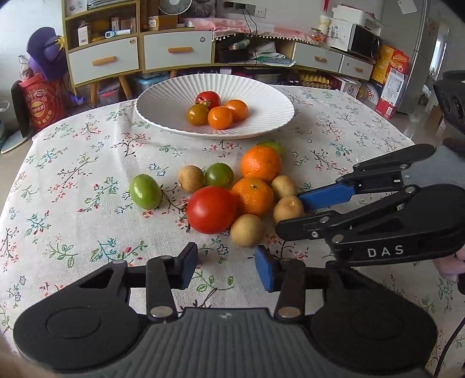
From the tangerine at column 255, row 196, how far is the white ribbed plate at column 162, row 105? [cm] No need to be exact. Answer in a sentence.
The real-world distance between the tangerine at column 255, row 196 and the white ribbed plate at column 162, row 105 is approximately 19 cm.
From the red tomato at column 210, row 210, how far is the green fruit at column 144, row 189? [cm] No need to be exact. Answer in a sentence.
The real-world distance between the red tomato at column 210, row 210 and the green fruit at column 144, row 189 is approximately 6 cm.
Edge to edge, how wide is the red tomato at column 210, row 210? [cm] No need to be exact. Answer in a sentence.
In reality, the red tomato at column 210, row 210 is 4 cm wide.
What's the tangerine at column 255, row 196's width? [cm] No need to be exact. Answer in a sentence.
Edge to edge, the tangerine at column 255, row 196 spans 3 cm.
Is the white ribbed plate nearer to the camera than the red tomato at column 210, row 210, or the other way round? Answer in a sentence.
Of the red tomato at column 210, row 210 and the white ribbed plate, nearest the camera position is the red tomato.
